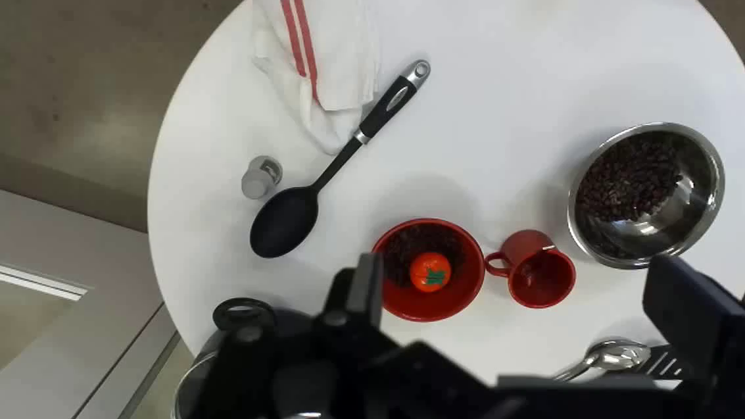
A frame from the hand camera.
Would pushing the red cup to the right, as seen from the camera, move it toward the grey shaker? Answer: no
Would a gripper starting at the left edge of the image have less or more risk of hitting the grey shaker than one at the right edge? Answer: more
